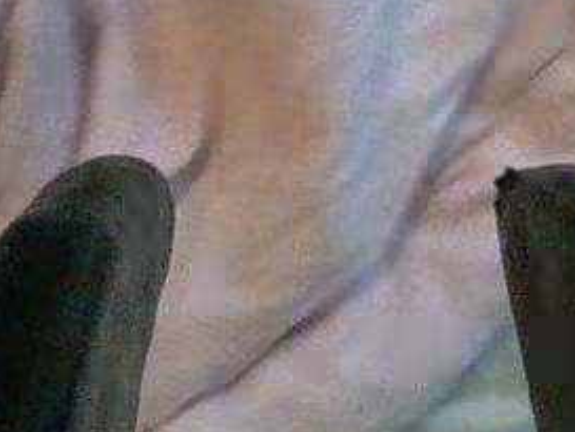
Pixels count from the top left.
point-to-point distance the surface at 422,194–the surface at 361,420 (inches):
2.5
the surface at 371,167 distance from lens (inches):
9.0
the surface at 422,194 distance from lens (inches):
9.1
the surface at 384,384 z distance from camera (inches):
9.2
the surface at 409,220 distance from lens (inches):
9.1
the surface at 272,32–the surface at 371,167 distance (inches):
1.8
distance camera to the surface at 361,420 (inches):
9.2
